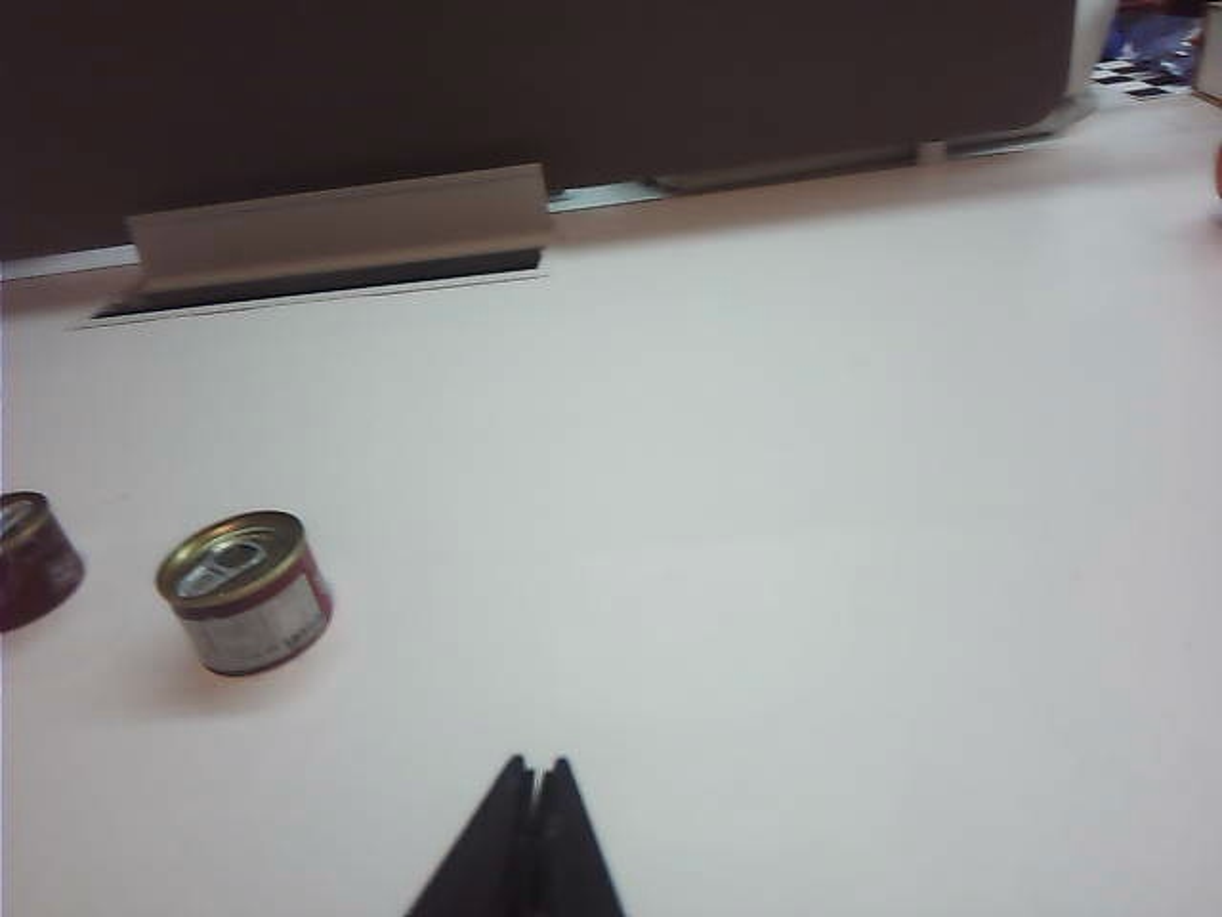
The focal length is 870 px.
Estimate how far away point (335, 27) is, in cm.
67.5
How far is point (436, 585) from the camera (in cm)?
35.4
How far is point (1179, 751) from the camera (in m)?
0.243
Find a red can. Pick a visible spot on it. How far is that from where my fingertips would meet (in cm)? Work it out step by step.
Where the fingertips would meet: pixel (540, 794), depth ≈ 9.6 cm
Red can: pixel (35, 554), depth ≈ 37.0 cm
Ahead = object depth - fingertip depth = 37.0 - 9.6 = 27.4 cm
Right of the fingertips ≈ -24.0 cm
Down from the fingertips ≈ 0.5 cm
Total distance = sqrt(ahead^2 + right^2 + down^2) = sqrt(27.4^2 + (-24.0)^2 + 0.5^2) = 36.4 cm
